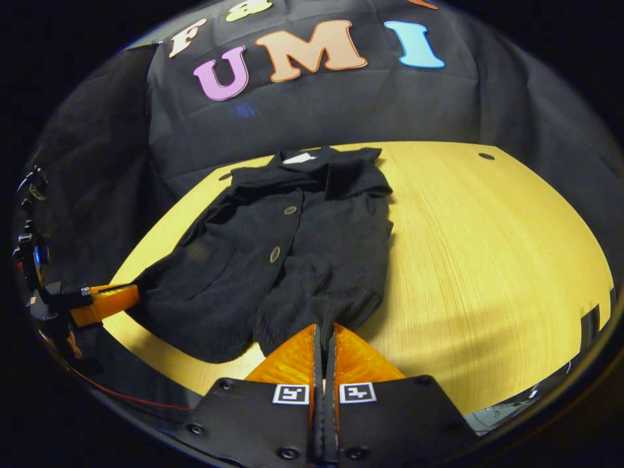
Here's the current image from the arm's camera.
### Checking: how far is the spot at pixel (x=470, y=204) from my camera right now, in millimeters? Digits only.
274

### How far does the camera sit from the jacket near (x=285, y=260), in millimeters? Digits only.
236

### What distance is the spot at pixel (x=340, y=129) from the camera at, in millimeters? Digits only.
664

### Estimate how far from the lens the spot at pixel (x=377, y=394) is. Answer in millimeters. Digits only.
56

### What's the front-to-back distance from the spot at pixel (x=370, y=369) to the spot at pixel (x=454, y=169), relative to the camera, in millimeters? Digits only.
300

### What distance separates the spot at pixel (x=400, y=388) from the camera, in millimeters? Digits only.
57

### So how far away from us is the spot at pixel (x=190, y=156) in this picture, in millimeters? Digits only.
855

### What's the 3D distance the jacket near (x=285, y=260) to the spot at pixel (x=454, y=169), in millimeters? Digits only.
424

